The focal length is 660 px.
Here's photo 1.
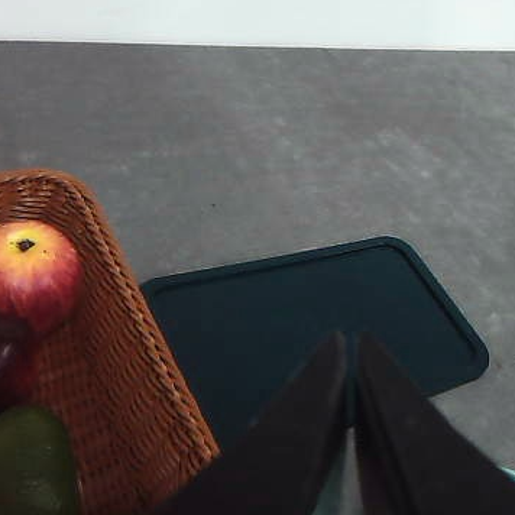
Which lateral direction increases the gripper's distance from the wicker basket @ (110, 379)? Right.
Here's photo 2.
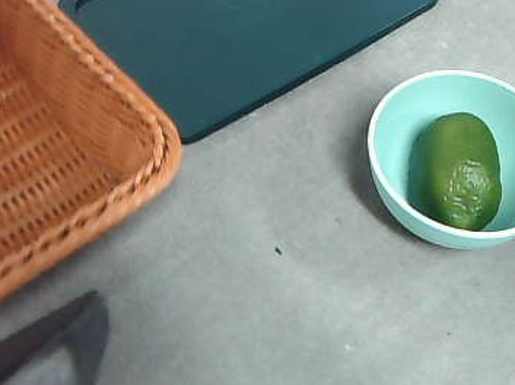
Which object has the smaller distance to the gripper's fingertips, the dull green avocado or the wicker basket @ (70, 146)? The dull green avocado.
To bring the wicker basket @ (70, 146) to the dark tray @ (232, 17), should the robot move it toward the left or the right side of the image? Right.
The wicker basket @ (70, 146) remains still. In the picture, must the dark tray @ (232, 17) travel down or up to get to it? Down.
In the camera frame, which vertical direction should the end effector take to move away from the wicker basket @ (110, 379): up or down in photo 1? Up.
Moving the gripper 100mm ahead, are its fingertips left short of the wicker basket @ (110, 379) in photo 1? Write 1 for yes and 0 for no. 1
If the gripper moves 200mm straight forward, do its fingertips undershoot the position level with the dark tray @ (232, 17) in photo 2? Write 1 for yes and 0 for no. 1
